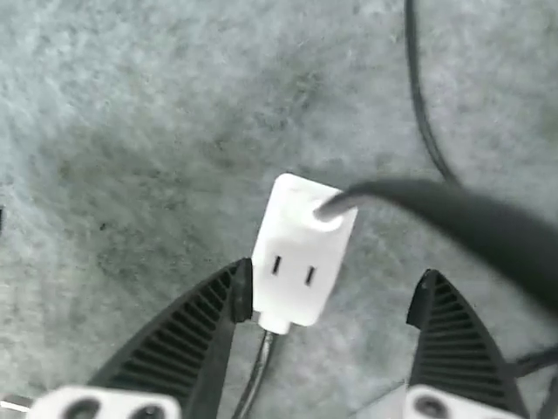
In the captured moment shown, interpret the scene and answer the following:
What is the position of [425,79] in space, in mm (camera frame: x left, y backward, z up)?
(-51, -146, 48)

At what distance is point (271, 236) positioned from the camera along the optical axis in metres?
0.137

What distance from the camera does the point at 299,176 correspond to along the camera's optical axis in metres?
0.152

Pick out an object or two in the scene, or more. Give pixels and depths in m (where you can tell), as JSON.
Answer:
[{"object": "outlet socket", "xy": [301, 249], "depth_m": 0.136}, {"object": "black cord", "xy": [436, 205]}]

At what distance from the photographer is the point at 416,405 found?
7.4 cm

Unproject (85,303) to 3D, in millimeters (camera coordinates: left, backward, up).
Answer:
(84, -165, -39)

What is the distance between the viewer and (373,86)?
0.486 ft

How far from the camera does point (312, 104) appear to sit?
151 millimetres

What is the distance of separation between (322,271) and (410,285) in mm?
39

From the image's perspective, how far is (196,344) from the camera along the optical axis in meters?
0.092

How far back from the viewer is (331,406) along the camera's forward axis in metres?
0.157

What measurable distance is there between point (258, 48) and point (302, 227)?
0.072 meters

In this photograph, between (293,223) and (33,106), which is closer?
(293,223)

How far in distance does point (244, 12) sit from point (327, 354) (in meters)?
0.137

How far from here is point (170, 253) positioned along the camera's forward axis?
0.160m

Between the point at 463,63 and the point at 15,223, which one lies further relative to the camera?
the point at 15,223

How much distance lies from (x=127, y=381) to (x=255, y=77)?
114 millimetres
